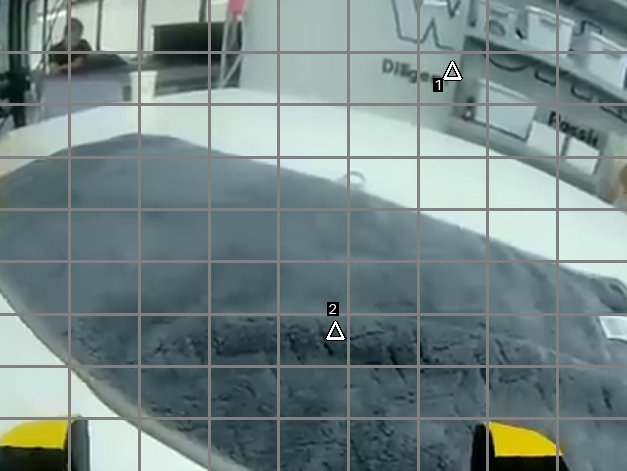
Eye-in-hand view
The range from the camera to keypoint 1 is 2.309 m.
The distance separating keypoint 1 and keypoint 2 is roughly 2.675 m.
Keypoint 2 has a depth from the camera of 0.189 m.
